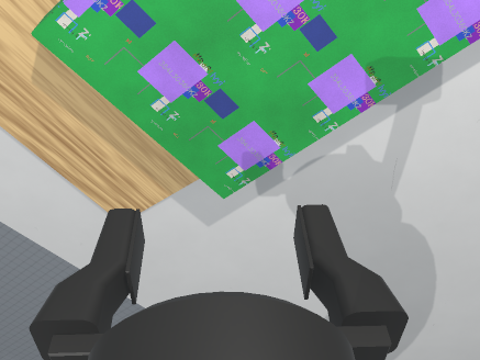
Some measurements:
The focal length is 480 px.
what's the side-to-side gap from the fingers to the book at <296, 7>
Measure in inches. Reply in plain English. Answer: Taken left-right from the claw, the book at <296, 7> is located 1.7 in right.
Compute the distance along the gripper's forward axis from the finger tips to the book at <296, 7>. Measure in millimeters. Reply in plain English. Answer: Looking down the gripper's axis, the fingertips are behind the book at <296, 7> by 137 mm.
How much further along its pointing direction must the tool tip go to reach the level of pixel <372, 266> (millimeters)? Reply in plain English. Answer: Only counting the approach direction, pixel <372, 266> is forward of the fingertip plane by 158 mm.
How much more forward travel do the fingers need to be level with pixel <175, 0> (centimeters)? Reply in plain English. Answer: In the gripper's forward direction, the gap from the tips to pixel <175, 0> measures 13.9 cm.
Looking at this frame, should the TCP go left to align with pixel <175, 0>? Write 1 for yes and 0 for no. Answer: 1
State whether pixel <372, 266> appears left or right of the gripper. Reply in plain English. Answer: In this image, pixel <372, 266> sits on the gripper's right.
